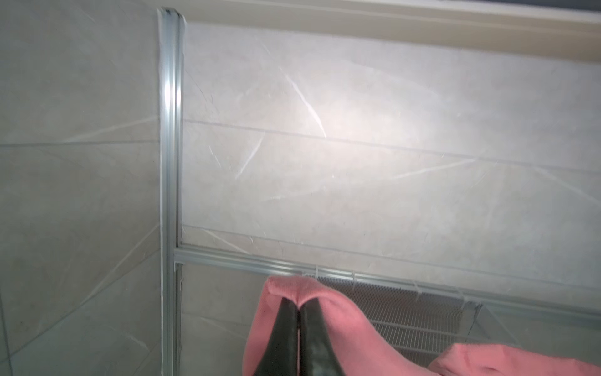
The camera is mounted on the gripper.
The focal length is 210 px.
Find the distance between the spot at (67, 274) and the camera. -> 332mm
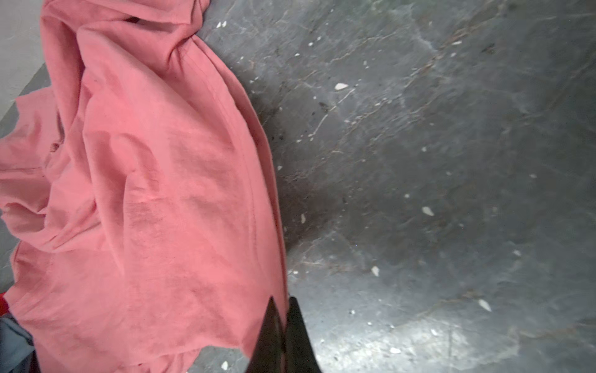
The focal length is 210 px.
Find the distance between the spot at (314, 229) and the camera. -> 164mm
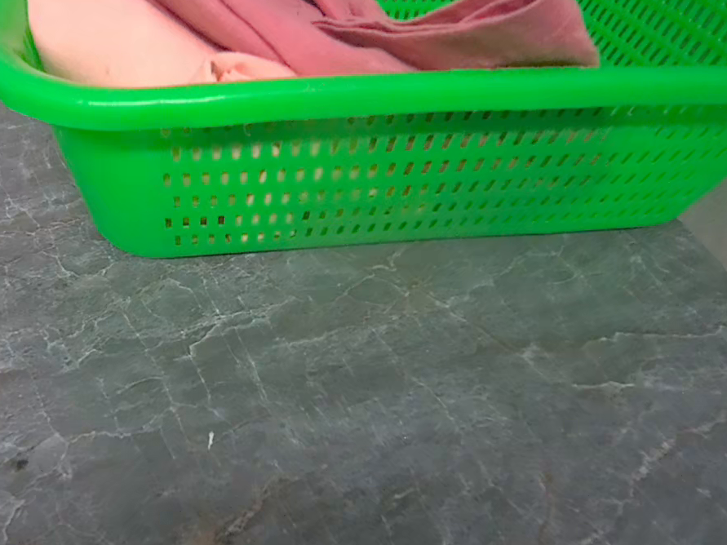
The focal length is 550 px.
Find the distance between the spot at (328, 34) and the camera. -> 219mm
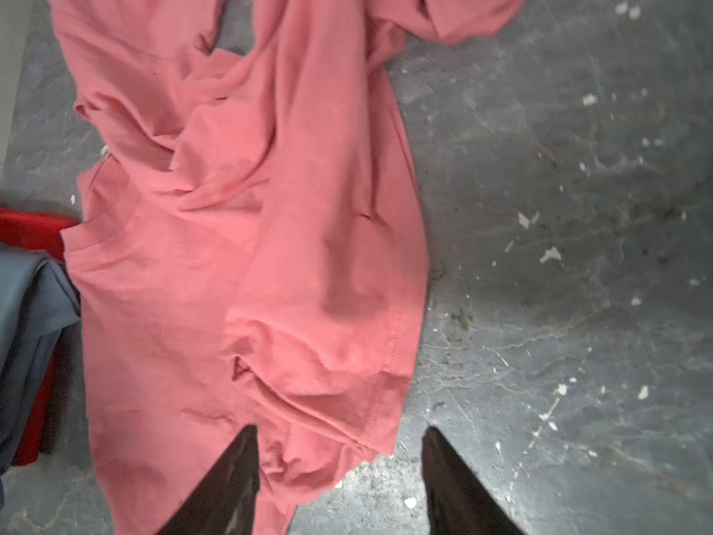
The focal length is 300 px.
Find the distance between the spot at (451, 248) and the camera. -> 202mm
